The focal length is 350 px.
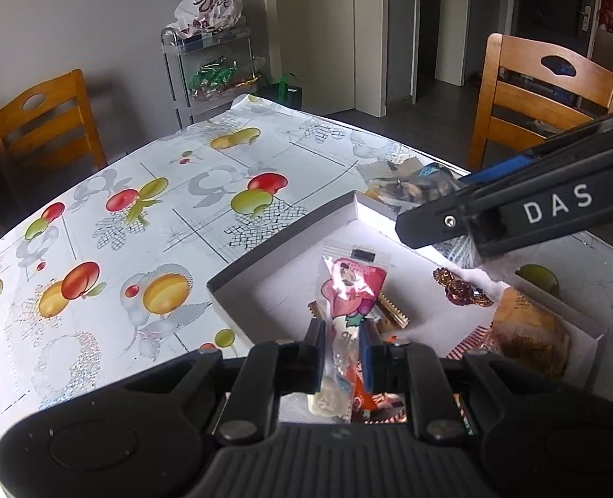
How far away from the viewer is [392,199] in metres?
0.162

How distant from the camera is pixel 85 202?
0.497 metres

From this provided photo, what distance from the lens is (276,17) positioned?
148.5cm

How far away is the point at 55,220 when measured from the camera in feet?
1.556

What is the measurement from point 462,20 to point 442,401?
11.551 feet

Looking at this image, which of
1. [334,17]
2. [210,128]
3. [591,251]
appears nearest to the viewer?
[591,251]

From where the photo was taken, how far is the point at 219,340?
303 mm

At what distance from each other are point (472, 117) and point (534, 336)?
2.635 metres

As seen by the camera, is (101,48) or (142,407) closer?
(142,407)

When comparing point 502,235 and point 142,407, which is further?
point 502,235

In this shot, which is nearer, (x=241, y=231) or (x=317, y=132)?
(x=241, y=231)

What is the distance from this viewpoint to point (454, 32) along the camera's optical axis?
2.624 metres

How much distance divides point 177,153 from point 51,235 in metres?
0.262

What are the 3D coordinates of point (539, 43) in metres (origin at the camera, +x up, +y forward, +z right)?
(0.550, 0.659, 0.607)

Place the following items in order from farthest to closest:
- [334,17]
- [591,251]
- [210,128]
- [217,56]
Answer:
1. [334,17]
2. [217,56]
3. [210,128]
4. [591,251]

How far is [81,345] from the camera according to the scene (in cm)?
30.5

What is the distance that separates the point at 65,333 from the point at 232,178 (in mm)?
310

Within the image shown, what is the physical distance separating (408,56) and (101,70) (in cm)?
213.5

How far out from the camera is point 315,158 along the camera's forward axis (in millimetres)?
506

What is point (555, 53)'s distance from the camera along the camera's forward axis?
64.0cm

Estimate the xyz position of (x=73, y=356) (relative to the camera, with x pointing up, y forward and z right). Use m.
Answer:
(-0.111, 0.295, -0.246)

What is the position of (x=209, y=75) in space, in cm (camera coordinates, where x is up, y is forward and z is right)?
(72.0, 130.4, -42.2)

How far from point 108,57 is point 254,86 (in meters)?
0.658
